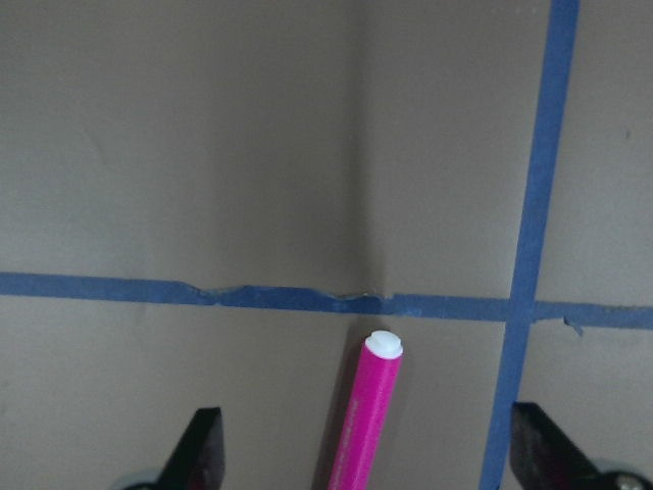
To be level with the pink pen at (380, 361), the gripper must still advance 0.027 m.
